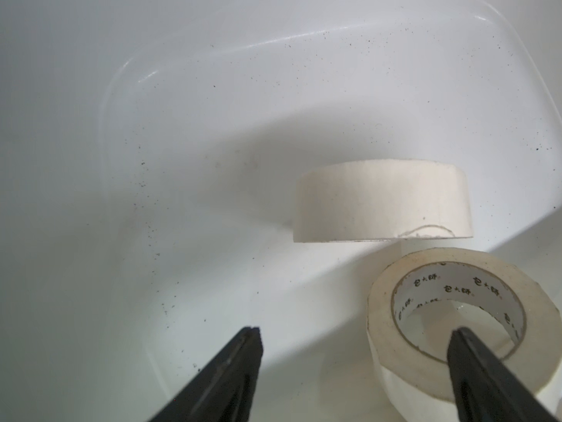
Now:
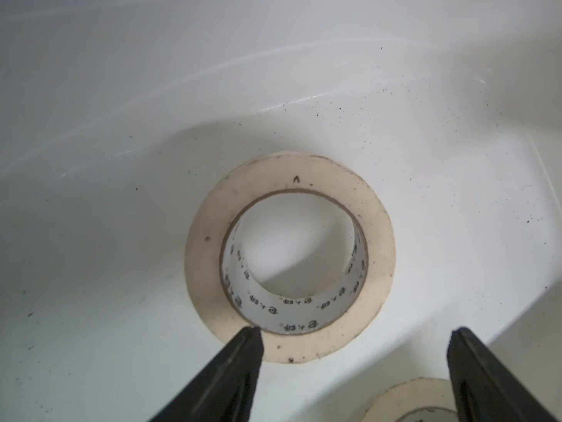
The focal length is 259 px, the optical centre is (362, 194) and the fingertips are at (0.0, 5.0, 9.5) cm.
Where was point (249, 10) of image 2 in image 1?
out of view
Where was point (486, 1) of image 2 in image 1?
out of view
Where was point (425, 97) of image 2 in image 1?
[442, 38]
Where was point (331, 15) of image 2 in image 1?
out of view
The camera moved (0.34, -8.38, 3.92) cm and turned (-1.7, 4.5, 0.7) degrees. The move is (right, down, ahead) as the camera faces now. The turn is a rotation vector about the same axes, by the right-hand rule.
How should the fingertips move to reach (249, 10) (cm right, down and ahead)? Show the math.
Same point in image 1: out of view, so can't triangulate
Depth ~ 12.4 cm
Right of the camera ~ -5.4 cm
Down from the camera ~ -8.3 cm
Offset = (right, down, depth) - fingertips = (-5.4, -8.3, 12.4) - (0.0, 5.0, 9.5) = (-5.4, -13.3, 2.9) cm
Would the fingertips close on that exact spot? no
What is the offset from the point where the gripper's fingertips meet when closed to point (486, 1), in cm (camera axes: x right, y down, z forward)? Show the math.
Same point in image 1: out of view, so can't triangulate
Depth ~ 18.1 cm
Right of the camera ~ 8.7 cm
Down from the camera ~ -12.6 cm
Offset = (right, down, depth) - fingertips = (8.7, -12.6, 18.1) - (0.0, 5.0, 9.5) = (8.7, -17.6, 8.6) cm
Would the fingertips close on that exact spot? no
